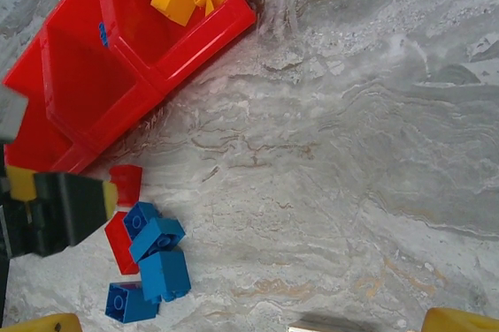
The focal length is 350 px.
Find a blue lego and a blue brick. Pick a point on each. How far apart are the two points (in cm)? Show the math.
Blue lego: at (126, 305), depth ≈ 32.1 cm
Blue brick: at (162, 234), depth ≈ 33.3 cm
Offset in the image plane ≈ 7.1 cm
Depth offset = 33.3 − 32.1 = 1.2 cm
Straight-line distance = √(offset in the image plane² + depth offset²) = √(7.1² + 1.2²) = 7.2 cm
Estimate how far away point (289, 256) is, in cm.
27.8
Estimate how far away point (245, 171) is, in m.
0.315
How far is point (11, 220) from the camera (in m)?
0.251
